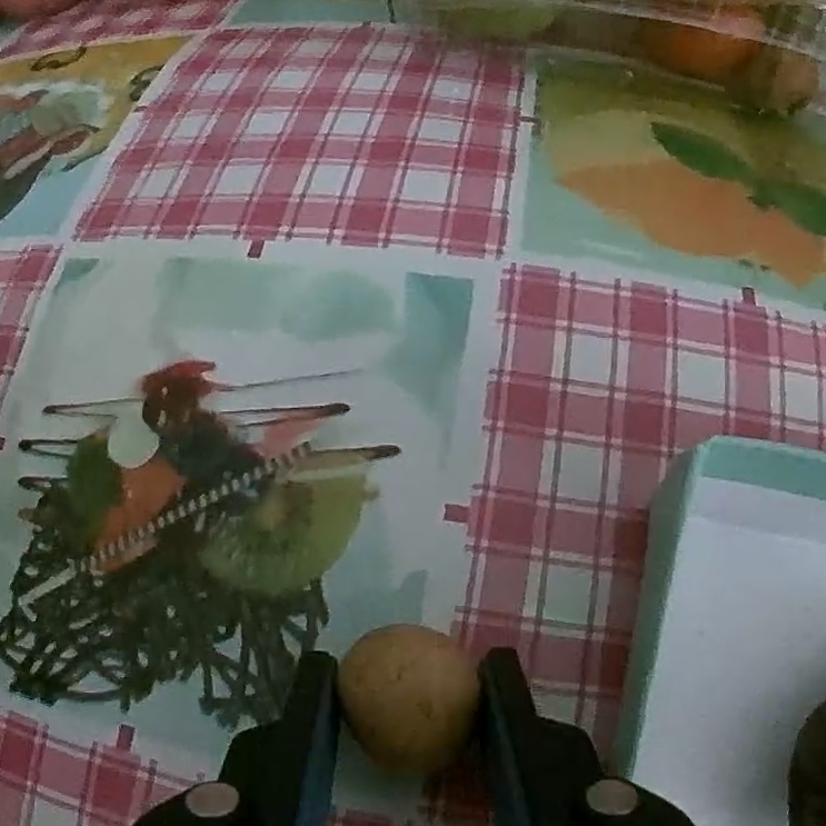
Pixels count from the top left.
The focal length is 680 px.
Side to side, the width of the small tan round fruit at (407, 684) is about 2.2 centimeters.
From where the picture was taken, the small tan round fruit at (407, 684) is about 10.3 centimeters away.
